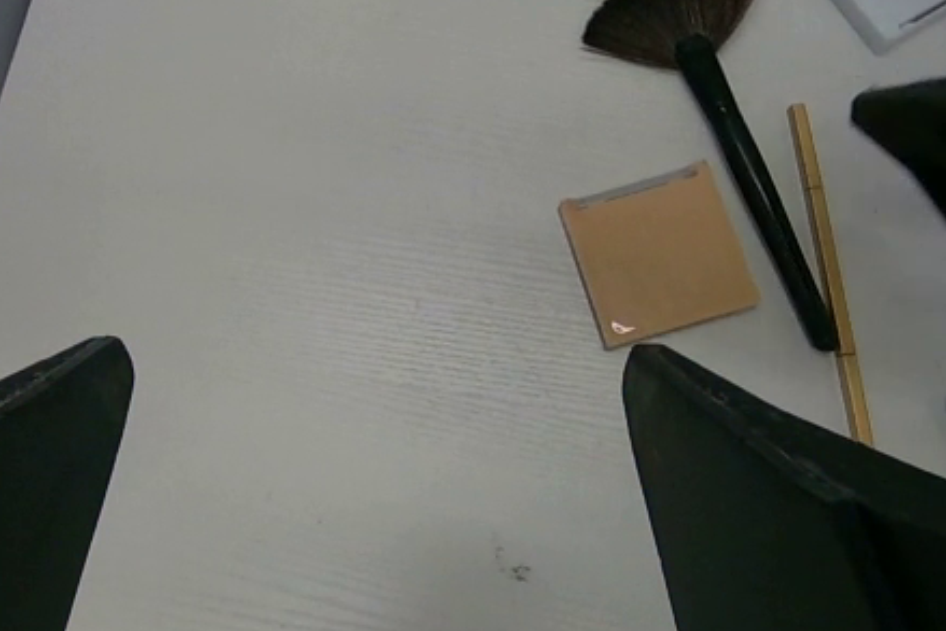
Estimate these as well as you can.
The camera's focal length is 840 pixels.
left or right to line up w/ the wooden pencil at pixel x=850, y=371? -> Right.
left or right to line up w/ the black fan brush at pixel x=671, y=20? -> Right.
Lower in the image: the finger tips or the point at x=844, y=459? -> The point at x=844, y=459.
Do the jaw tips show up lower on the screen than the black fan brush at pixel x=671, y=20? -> Yes.
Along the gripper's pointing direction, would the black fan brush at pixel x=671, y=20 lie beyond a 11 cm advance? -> Yes.
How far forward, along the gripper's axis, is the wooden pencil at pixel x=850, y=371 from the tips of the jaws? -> 10.3 cm.
